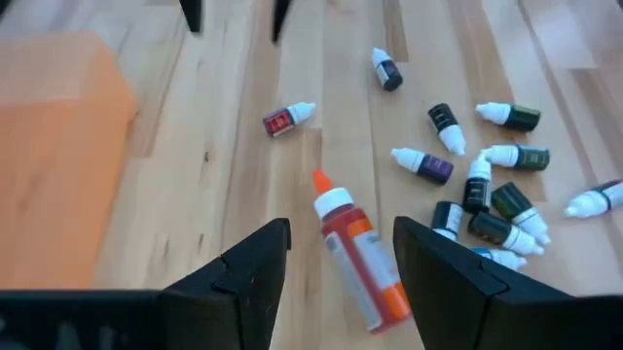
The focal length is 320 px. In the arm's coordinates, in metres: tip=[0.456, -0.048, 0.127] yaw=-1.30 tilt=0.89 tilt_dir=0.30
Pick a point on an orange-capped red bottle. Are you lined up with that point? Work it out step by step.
Orange-capped red bottle: at (366, 263)
Spot straight below the gripper: (336, 300)
Gap right in the picture ≈ 0.019 m
Gap up in the picture ≈ 0.016 m
Picture right, in the arm's axes = (cos(yaw), sin(yaw)) = (cos(-1.30), sin(-1.30)) = (0.267, -0.964)
Picture up, in the arm's axes = (-sin(yaw), cos(yaw)) = (0.964, 0.267)
Move = gap right * picture right + gap up * picture up = 0.019 * (0.267, -0.964) + 0.016 * (0.964, 0.267) = (0.020, -0.014) m
New position = tip + move = (0.456, -0.048) + (0.020, -0.014) = (0.476, -0.062) m
Length of the move = sqrt(0.020^2 + (-0.014)^2) = 0.024 m
Lined up (within 0.02 m)? 0.024 >= 0.02, so no
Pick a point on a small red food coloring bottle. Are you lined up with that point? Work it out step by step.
Small red food coloring bottle: at (290, 116)
Spot straight below the gripper: (336, 300)
Gap right in the picture ≈ -0.034 m
Gap up in the picture ≈ 0.146 m
Picture right, in the arm's axes = (cos(yaw), sin(yaw)) = (cos(-1.30), sin(-1.30)) = (0.267, -0.964)
Picture up, in the arm's axes = (-sin(yaw), cos(yaw)) = (0.964, 0.267)
Move = gap right * picture right + gap up * picture up = -0.034 * (0.267, -0.964) + 0.146 * (0.964, 0.267) = (0.132, 0.072) m
New position = tip + move = (0.456, -0.048) + (0.132, 0.072) = (0.588, 0.024) m
Length of the move = sqrt(0.132^2 + 0.072^2) = 0.150 m
Lined up (within 0.02 m)? 0.150 >= 0.02, so no
